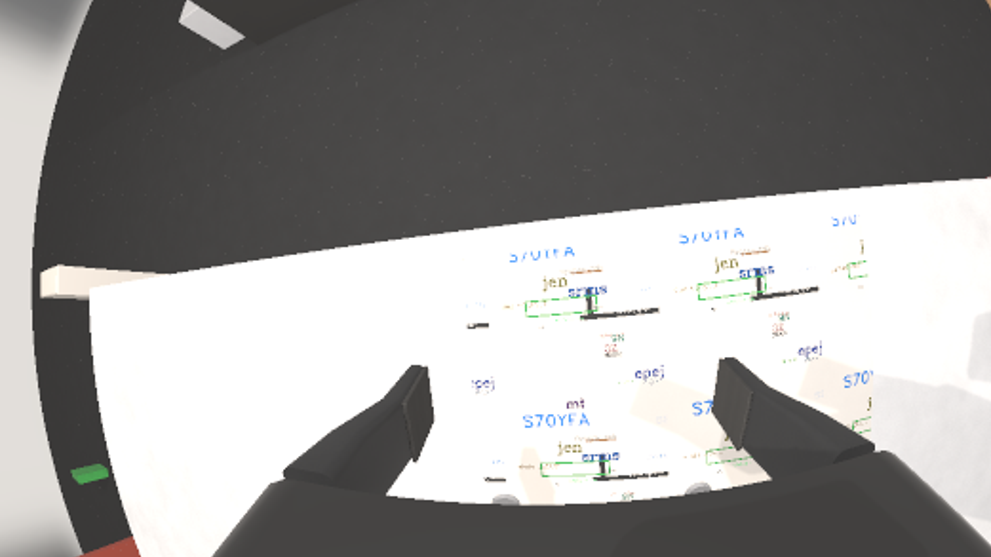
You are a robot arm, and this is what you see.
Measured at the fingertips, my distance to the sheet of paper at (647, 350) is 7.3 cm.
The surface at (927, 449) has a depth from the camera of 15.3 cm.
Before approaching the surface at (927, 449), the arm must first move 21.2 cm to the right and 7.1 cm down.
